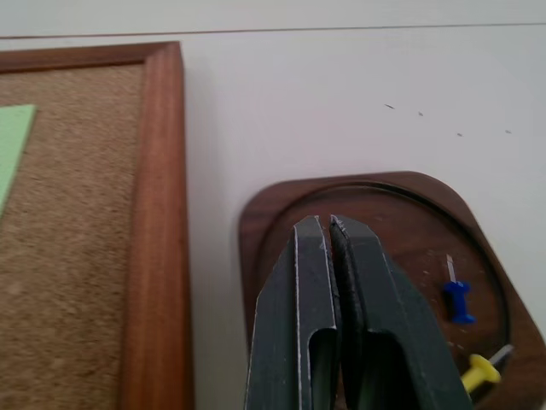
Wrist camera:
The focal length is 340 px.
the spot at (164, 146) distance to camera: 147 millimeters
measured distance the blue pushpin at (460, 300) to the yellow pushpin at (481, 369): 22 millimeters
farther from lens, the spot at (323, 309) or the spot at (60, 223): the spot at (60, 223)
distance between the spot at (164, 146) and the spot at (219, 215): 41 millimeters
